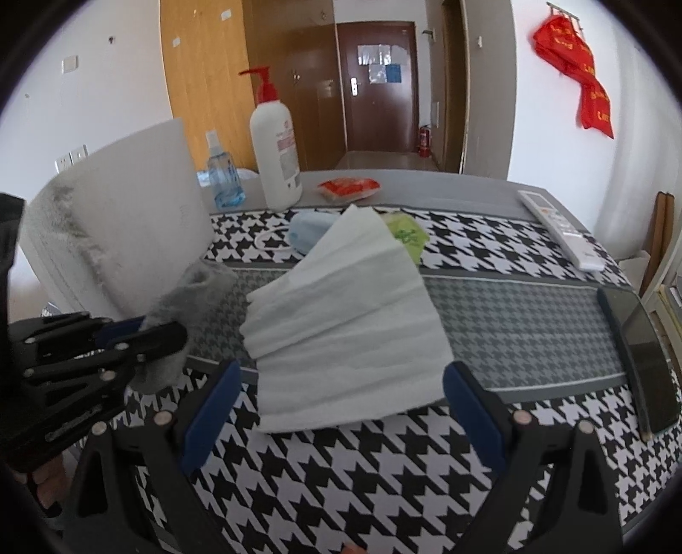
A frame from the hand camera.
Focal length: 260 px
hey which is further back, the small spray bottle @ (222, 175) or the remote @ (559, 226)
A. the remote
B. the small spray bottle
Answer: B.
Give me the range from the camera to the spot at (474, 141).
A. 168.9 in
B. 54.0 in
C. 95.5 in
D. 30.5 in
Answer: B.
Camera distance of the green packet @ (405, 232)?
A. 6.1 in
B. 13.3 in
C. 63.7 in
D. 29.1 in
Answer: A.
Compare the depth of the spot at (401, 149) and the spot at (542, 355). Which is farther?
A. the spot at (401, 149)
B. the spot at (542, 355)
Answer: A.
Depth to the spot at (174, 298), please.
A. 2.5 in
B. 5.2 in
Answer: B.
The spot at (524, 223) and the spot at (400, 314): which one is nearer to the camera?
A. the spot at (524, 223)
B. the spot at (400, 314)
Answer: B.
